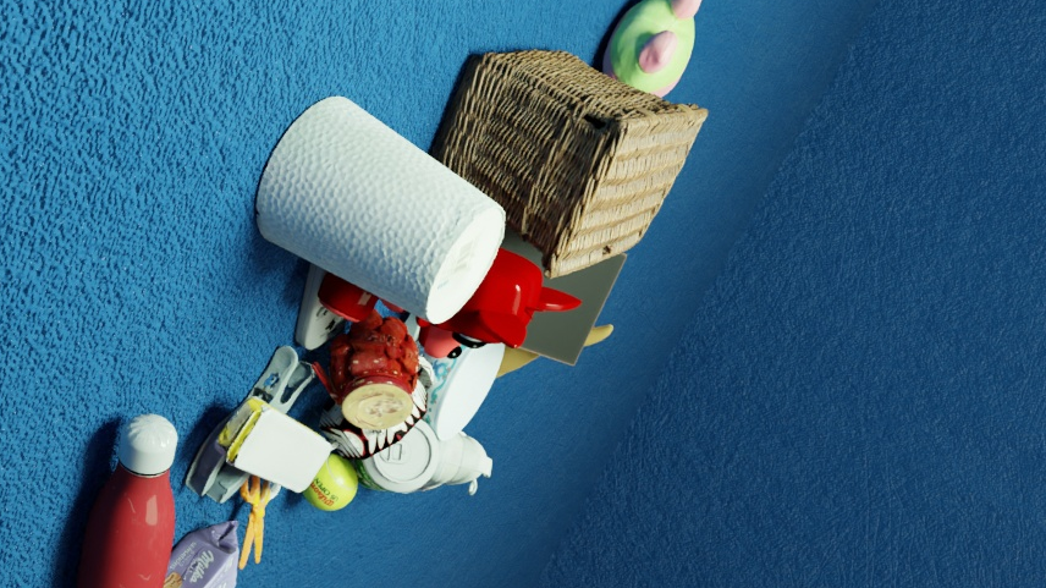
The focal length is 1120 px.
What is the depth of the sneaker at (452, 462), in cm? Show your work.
Edges: (416, 489), (491, 459)
Actual span parallel to the image plane ≈ 10.4 cm
Apparent span = sqrt((491 - 416)^2 + (489 - 459)^2) = 81 px
Distance from the camera = focal length * actual span / apparent span = 1120 * 10.4 / 81 = 143.8 cm
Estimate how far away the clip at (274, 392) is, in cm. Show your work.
Edges: (298, 354), (198, 495)
Actual span parallel to the image plane ≈ 16.8 cm
Apparent span = sqrt((298 - 198)^2 + (495 - 354)^2) = 173 px
Distance from the camera = focal length * actual span / apparent span = 1120 * 16.8 / 173 = 108.8 cm
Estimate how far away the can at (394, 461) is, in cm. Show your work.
Edges: (370, 487), (440, 441)
Actual span parallel to the image plane ≈ 9.6 cm
Apparent span = sqrt((440 - 370)^2 + (487 - 441)^2) = 84 px
Distance from the camera = focal length * actual span / apparent span = 1120 * 9.6 / 84 = 128.0 cm
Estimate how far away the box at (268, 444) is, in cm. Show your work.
Edges: (227, 421), (316, 474)
Actual span parallel to the image plane ≈ 9.9 cm
Apparent span = sqrt((316 - 227)^2 + (474 - 421)^2) = 104 px
Distance from the camera = focal length * actual span / apparent span = 1120 * 9.9 / 104 = 106.6 cm
